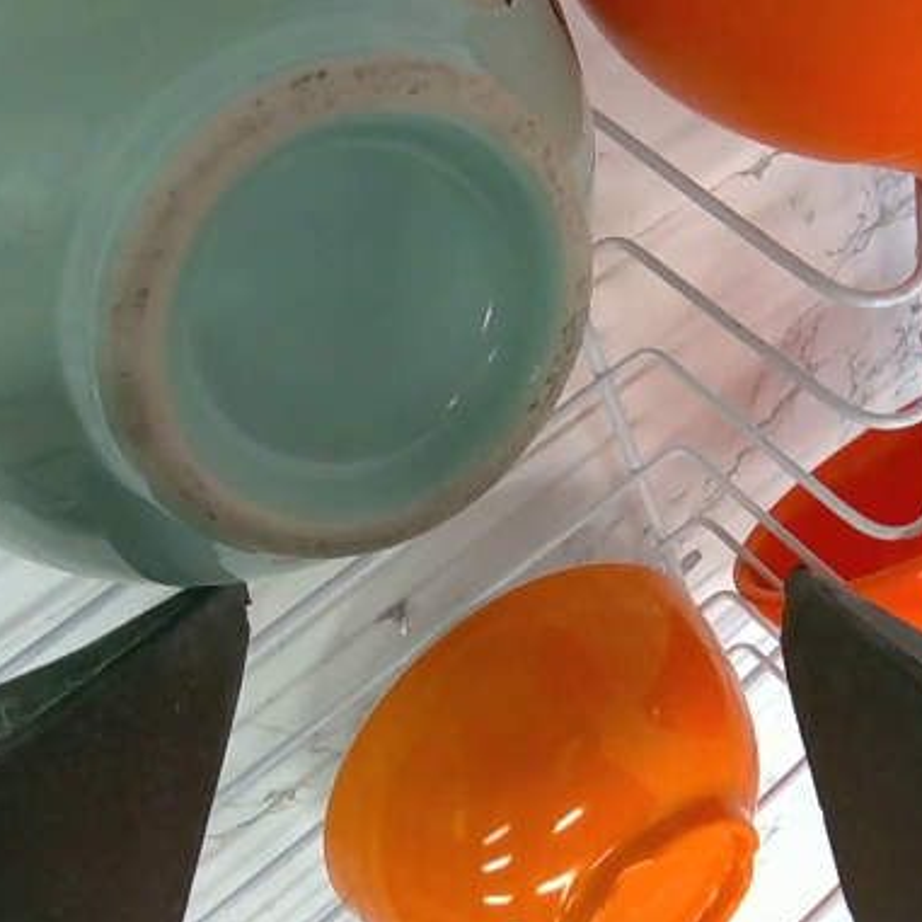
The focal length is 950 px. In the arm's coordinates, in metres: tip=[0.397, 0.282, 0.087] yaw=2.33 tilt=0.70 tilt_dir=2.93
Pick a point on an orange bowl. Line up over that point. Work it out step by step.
Orange bowl: at (540, 836)
Where the gripper would land: (321, 432)
Gap right in the picture ≈ 0.012 m
Gap up in the picture ≈ -0.070 m
Picture right, in the arm's axes = (cos(yaw), sin(yaw)) = (cos(2.33), sin(2.33)) = (-0.688, 0.725)
Picture up, in the arm's axes = (-sin(yaw), cos(yaw)) = (-0.725, -0.688)
Move = gap right × picture right + gap up × picture up = 0.012 × (-0.688, 0.725) + (-0.070) × (-0.725, -0.688) = (0.042, 0.057) m
Goal = tip + move = (0.397, 0.282) + (0.042, 0.057) = (0.439, 0.339) m
Length of the move = √(0.042² + 0.057²) = 0.071 m
Lined up already (within 0.02 m)? 0.071 ≥ 0.02, so no
